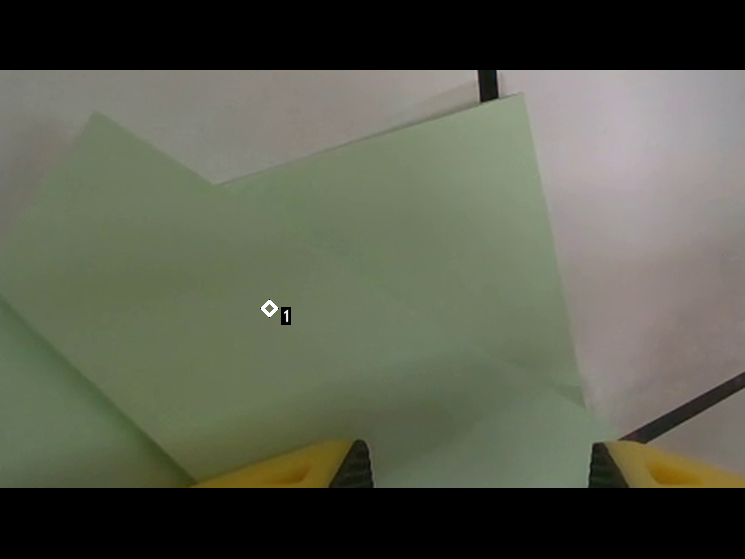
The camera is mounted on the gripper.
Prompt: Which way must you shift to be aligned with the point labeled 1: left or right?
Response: Left

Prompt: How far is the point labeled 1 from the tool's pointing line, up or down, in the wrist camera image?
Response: Up by 2.4 centimeters

